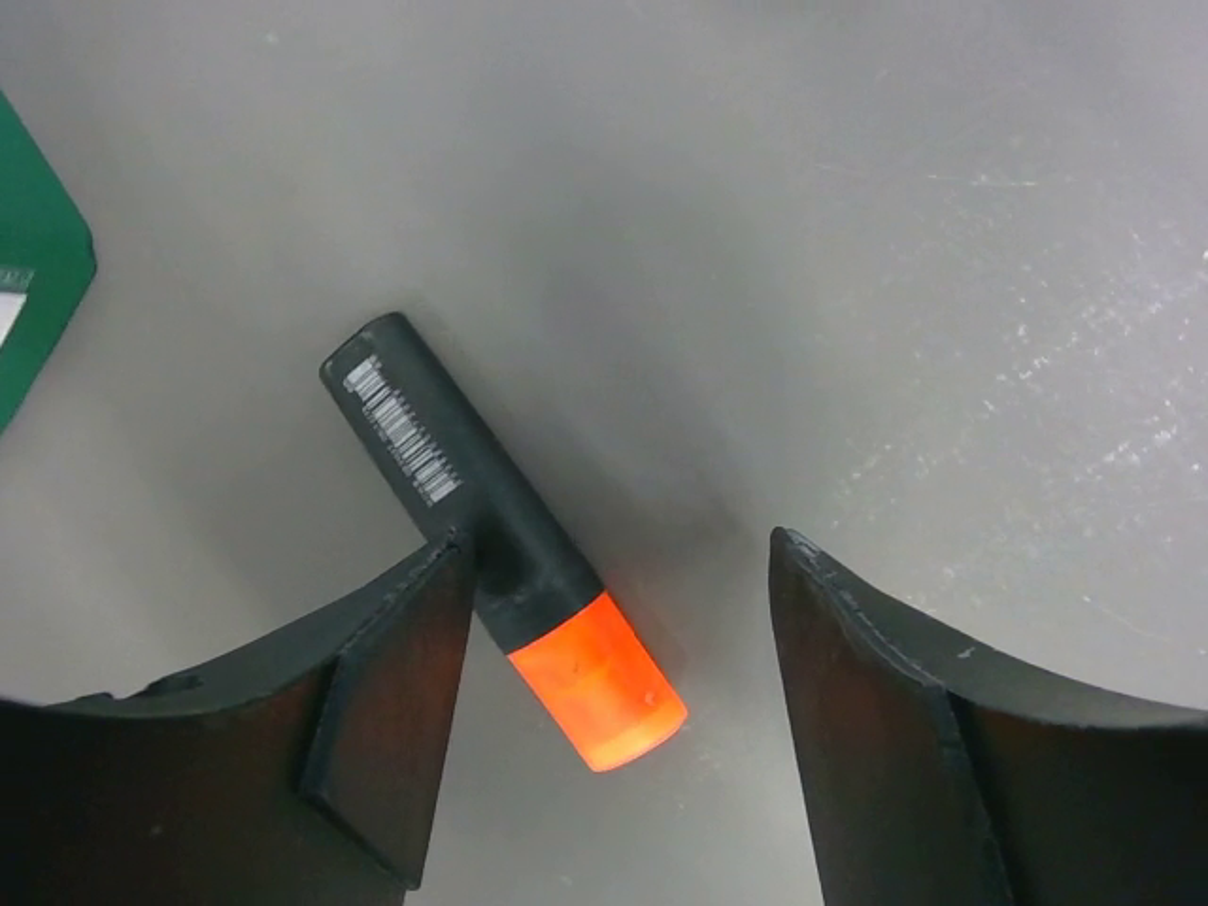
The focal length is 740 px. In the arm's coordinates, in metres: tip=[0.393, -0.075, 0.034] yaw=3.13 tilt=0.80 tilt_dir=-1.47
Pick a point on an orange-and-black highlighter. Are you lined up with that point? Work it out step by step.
Orange-and-black highlighter: pixel (495, 533)
Spot straight below the gripper: (626, 536)
Offset right in the image ≈ -0.025 m
Offset up in the image ≈ 0.003 m
Image right, in the arm's axes = (cos(yaw), sin(yaw)) = (cos(3.13), sin(3.13)) = (-1.000, 0.012)
Image up, in the arm's axes = (-sin(yaw), cos(yaw)) = (-0.012, -1.000)
Move = offset right × image right + offset up × image up = -0.025 × (-1.000, 0.012) + 0.003 × (-0.012, -1.000) = (0.025, -0.003) m
Goal = tip + move = (0.393, -0.075) + (0.025, -0.003) = (0.418, -0.078) m
Distance to move = √(0.025² + (-0.003)²) = 0.025 m
Lined up (within 0.02 m)? 0.025 ≥ 0.02, so no
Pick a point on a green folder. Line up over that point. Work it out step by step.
Green folder: pixel (34, 284)
Spot straight below the gripper: (626, 536)
Offset right in the image ≈ -0.124 m
Offset up in the image ≈ 0.056 m
Image right, in the arm's axes = (cos(yaw), sin(yaw)) = (cos(3.13), sin(3.13)) = (-1.000, 0.012)
Image up, in the arm's axes = (-sin(yaw), cos(yaw)) = (-0.012, -1.000)
Move = offset right × image right + offset up × image up = -0.124 × (-1.000, 0.012) + 0.056 × (-0.012, -1.000) = (0.123, -0.057) m
Goal = tip + move = (0.393, -0.075) + (0.123, -0.057) = (0.516, -0.132) m
Distance to move = √(0.123² + (-0.057)²) = 0.136 m
Lined up already (within 0.02 m)? 0.136 ≥ 0.02, so no
